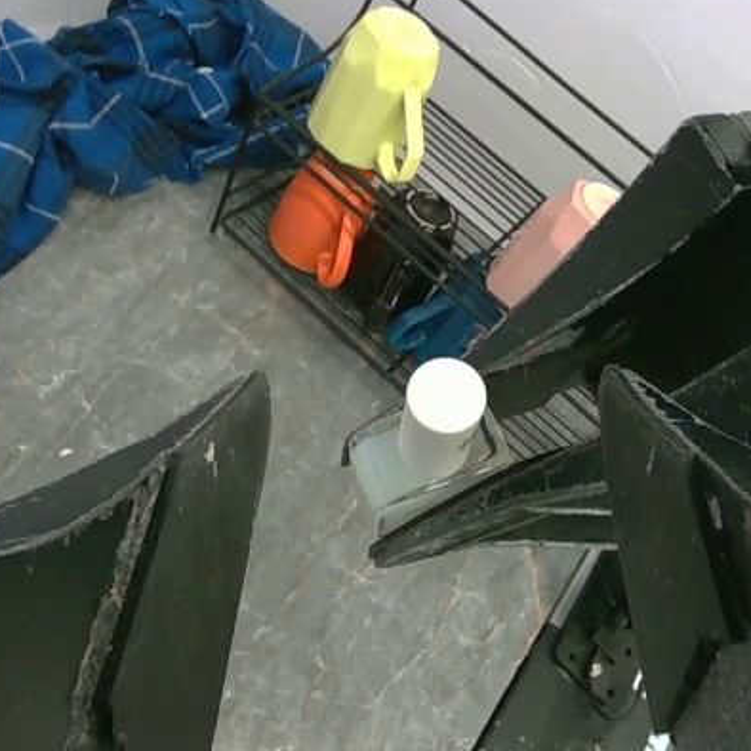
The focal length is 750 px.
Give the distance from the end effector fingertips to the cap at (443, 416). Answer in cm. 1 centimetre
